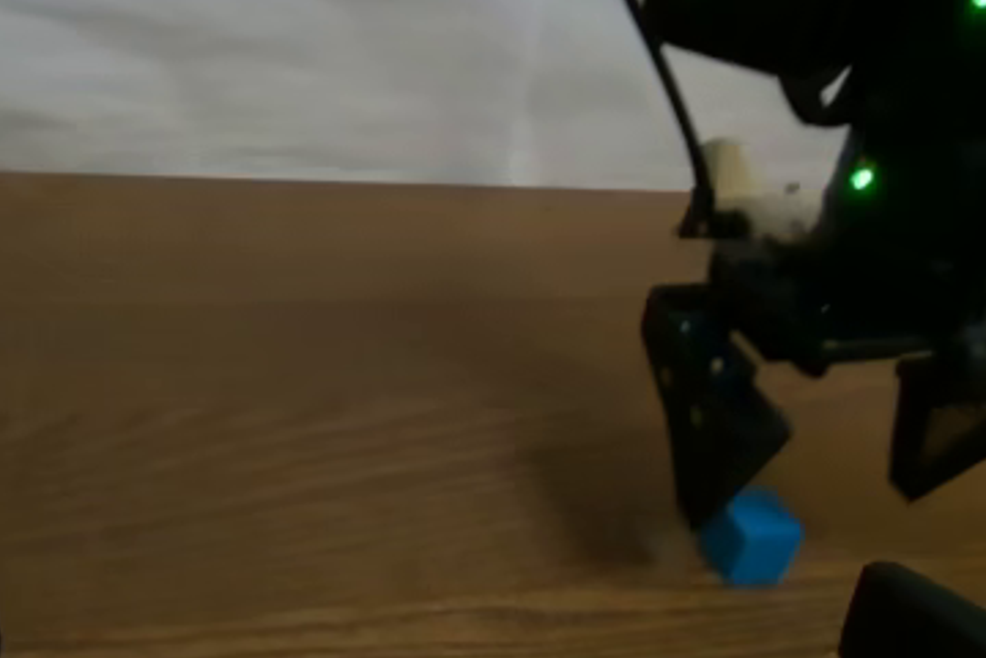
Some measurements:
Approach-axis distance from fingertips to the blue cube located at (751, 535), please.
20 centimeters.
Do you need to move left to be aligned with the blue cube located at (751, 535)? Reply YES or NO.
NO.
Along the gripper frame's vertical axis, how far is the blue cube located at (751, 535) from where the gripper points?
Down 16 centimeters.
